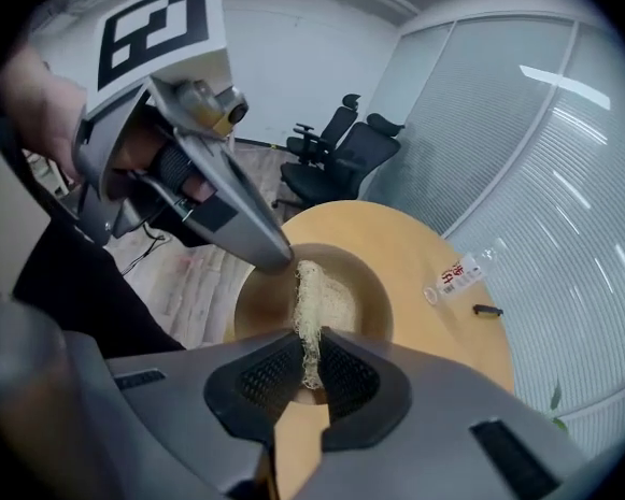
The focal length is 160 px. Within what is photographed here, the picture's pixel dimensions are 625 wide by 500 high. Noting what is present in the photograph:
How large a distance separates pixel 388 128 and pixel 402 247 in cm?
116.7

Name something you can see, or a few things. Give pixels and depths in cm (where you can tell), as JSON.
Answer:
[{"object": "bowl", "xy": [354, 299]}, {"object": "scrubber", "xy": [308, 299], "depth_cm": 11.2}]

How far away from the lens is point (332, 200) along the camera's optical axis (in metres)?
1.16

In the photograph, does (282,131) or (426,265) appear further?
(282,131)

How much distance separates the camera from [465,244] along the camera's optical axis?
70.0 centimetres

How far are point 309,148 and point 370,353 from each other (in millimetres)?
1752

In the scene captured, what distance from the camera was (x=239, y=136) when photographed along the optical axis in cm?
230.6

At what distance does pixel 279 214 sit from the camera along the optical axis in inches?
61.11

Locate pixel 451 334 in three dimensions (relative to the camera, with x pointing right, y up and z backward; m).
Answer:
(0.354, -0.220, -0.312)

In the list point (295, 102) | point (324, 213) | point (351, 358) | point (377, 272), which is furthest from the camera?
point (295, 102)

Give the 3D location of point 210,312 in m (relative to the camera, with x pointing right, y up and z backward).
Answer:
(-0.551, -0.338, -0.767)

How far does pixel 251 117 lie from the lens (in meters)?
2.10

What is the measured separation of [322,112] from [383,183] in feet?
5.49

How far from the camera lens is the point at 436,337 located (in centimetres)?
29.9

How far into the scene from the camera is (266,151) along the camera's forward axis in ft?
7.80

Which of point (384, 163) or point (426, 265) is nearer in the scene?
point (426, 265)

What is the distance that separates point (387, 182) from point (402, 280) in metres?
1.40

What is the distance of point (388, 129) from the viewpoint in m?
1.05
